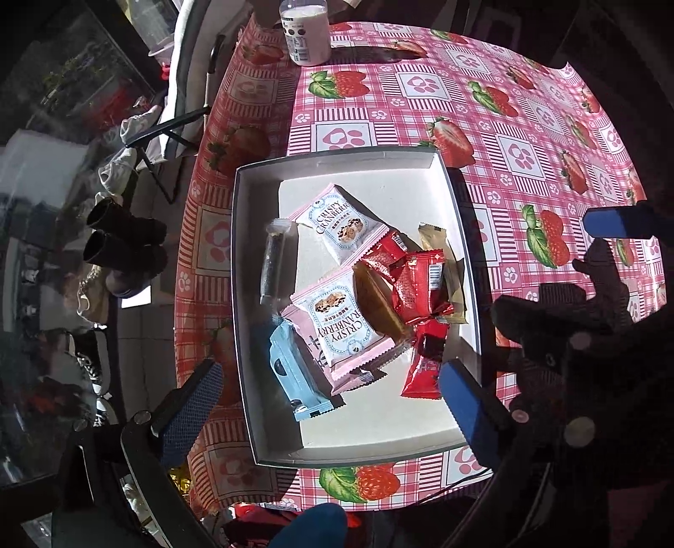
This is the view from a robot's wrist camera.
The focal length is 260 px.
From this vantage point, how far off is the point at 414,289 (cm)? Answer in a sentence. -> The camera sees the point at 414,289 at a depth of 19.6 cm.
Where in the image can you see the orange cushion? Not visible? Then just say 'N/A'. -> N/A
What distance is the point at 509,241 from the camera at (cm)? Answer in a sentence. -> The point at 509,241 lies at roughly 24.0 cm from the camera.
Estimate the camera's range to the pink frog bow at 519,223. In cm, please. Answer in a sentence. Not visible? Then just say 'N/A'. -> N/A
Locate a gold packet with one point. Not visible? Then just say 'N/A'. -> 436,237
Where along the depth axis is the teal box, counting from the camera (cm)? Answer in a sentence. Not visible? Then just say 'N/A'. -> N/A
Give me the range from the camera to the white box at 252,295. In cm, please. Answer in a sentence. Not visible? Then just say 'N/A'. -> Looking through the camera, the white box at 252,295 is about 24.3 cm away.
